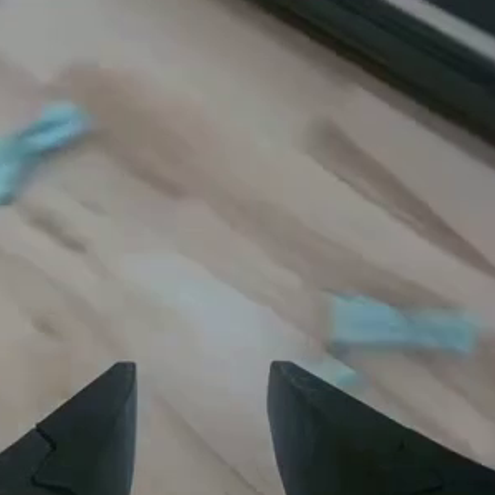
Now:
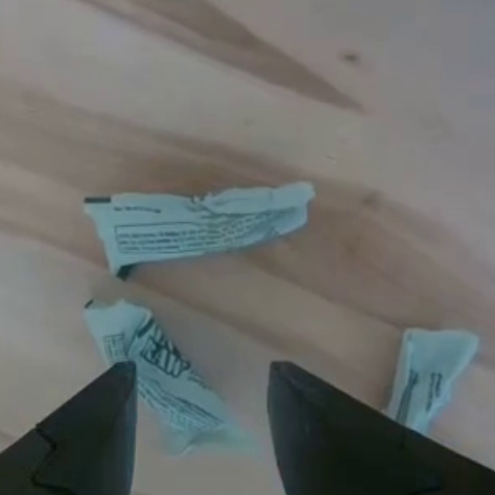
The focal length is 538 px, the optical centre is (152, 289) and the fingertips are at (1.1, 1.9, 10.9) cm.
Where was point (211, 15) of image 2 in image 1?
[425, 212]
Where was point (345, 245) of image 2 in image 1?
[492, 369]
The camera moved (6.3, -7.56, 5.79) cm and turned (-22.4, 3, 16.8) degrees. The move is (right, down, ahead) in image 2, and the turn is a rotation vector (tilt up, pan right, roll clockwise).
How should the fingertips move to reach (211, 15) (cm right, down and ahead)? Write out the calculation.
Match in image 1: (425, 212)
Lens distortion: small
Corrected for the turn = (425, 212) rotated by (22.4, -3, -16.8) degrees = (363, -110)
Parallax in x = 363 - 211 = 152 px
Pixels from centre = 363 - 152 = 211 px
Depth = (focal length * move right - pixels from centre * move ahead) / parallax = (538 * 6.3 - 211 * 5.79) / 152 = (3389.4 - 1221.69) / 152 = 2167.71 / 152 = 14.3 cm
Right of the camera = (x - centre x) * depth / focal length = (211 - 152) * 14.3 / 538 = 1.6 cm
Down from the camera = (y - centre y) * depth / focal length = (15 - 289) * 14.3 / 538 = -7.3 cm
From the fingertips = (right, down, depth) - fingertips = (1.6, -7.3, 14.3) - (1.1, 1.9, 10.9) = (0.5, -9.2, 3.4) cm
Between the fingers? no
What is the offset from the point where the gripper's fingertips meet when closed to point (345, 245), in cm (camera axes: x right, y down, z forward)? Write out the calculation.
Match in image 1: (492, 369)
Lens distortion: small
Corrected for the turn = (492, 369) rotated by (22.4, -3, -16.8) degrees = (448, 57)
Parallax in y = 57 - 245 = -188 px
Pixels from centre = 57 - 289 = -232 px
Depth = (focal length * move down - pixels from centre * move ahead) / parallax = (538 * (-7.56) - (-232) * 5.79) / (-188) = (-4067.28 - (-1343.28)) / (-188) = -2724 / (-188) = 14.5 cm
Right of the camera = (x - centre x) * depth / focal length = (345 - 152) * 14.5 / 538 = 5.2 cm
Down from the camera = (y - centre y) * depth / focal length = (245 - 289) * 14.5 / 538 = -1.2 cm
From the fingertips = (right, down, depth) - fingertips = (5.2, -1.2, 14.5) - (1.1, 1.9, 10.9) = (4.1, -3.1, 3.6) cm
Between the fingers? no
